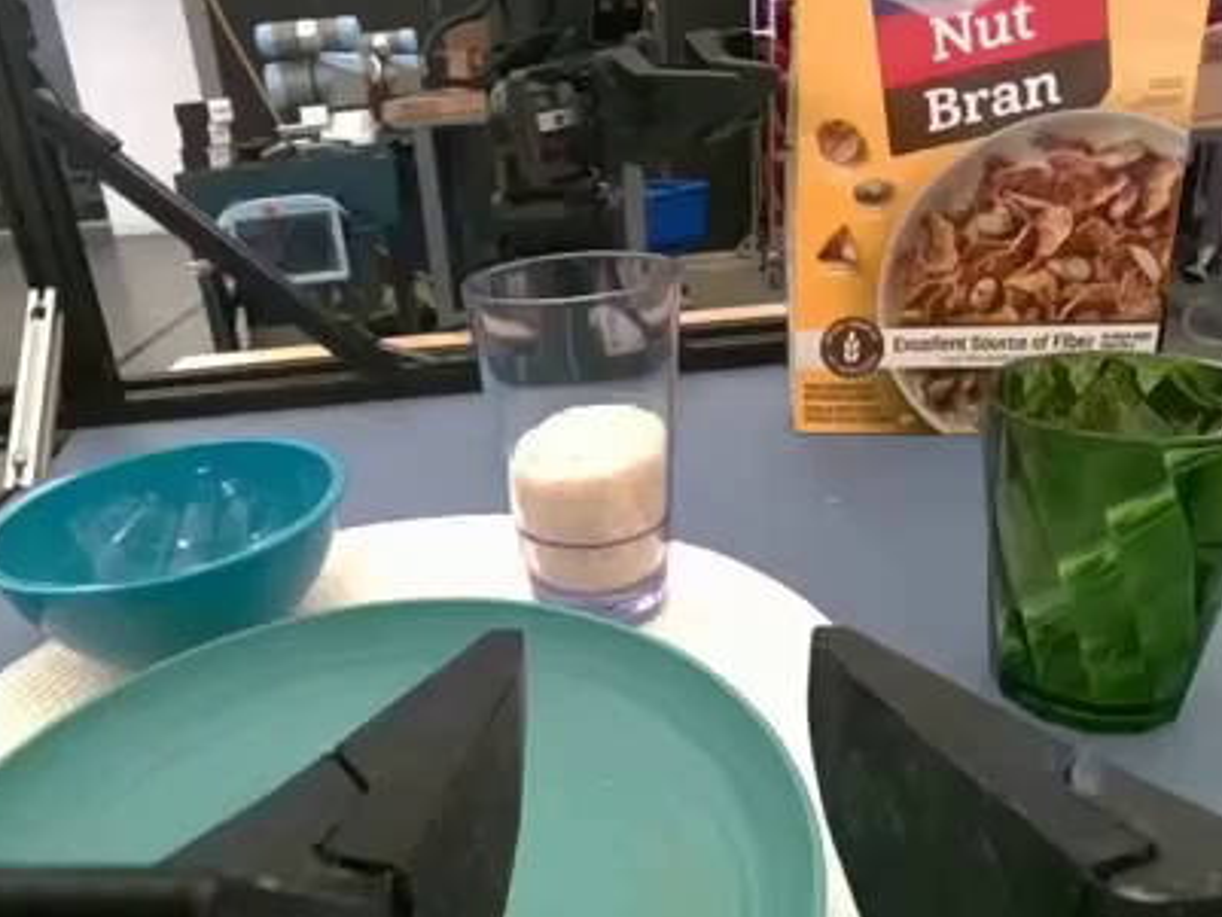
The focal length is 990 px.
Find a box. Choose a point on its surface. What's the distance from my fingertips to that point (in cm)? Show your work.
Where the fingertips would meet: at (661, 663), depth ≈ 10.9 cm
Box: at (994, 53), depth ≈ 50.0 cm
Ahead = object depth - fingertip depth = 50.0 - 10.9 = 39.1 cm
Right of the fingertips ≈ 21.0 cm
Down from the fingertips ≈ -24.6 cm
Straight-line distance = √(ahead² + right² + down²) = √(39.1² + 21.0² + (-24.6)²) = 50.7 cm
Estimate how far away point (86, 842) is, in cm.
29.9
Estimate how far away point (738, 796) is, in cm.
28.6
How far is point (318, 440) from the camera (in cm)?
66.3
